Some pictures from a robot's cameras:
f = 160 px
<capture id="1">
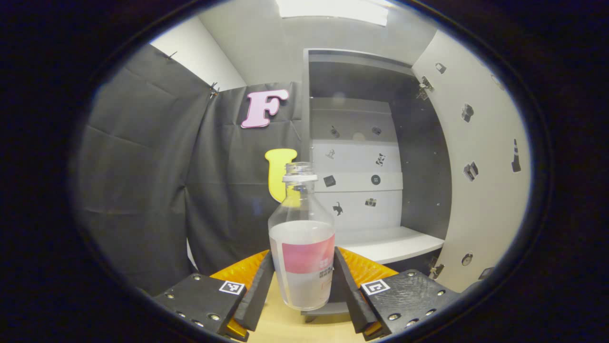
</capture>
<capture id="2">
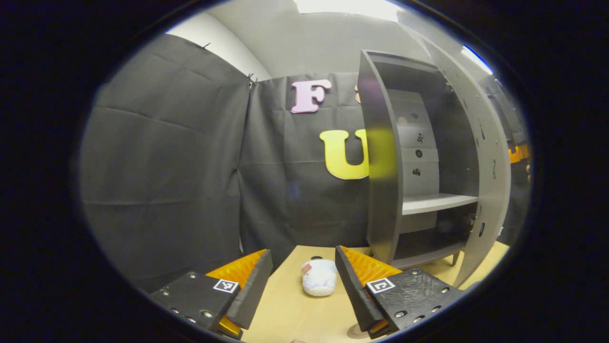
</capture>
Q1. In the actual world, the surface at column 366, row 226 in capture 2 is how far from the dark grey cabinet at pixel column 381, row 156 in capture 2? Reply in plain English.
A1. Looks like 51.2 cm.

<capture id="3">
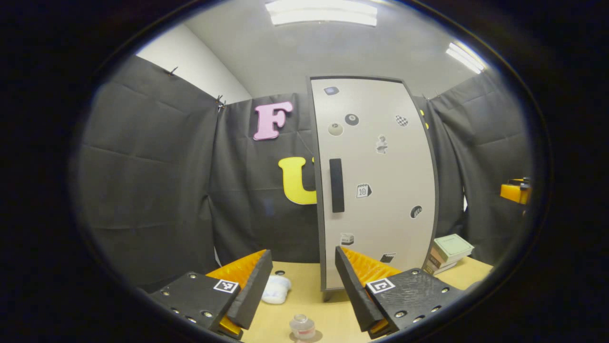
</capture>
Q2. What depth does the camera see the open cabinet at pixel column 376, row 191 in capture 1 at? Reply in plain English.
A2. The depth is 52.9 cm.

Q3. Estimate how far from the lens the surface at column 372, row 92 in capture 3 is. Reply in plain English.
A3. 43.5 cm from the camera.

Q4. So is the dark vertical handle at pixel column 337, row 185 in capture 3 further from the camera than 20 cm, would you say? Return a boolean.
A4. True

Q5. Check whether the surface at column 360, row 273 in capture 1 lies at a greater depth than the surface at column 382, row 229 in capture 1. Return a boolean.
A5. False

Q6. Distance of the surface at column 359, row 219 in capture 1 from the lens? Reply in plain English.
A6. The camera is 52.2 cm from the surface at column 359, row 219 in capture 1.

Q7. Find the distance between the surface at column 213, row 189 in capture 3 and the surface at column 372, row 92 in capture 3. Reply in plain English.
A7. Roughly 108.6 cm.

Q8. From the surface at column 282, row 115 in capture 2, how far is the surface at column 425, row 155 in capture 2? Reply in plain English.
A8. Roughly 88.9 cm.

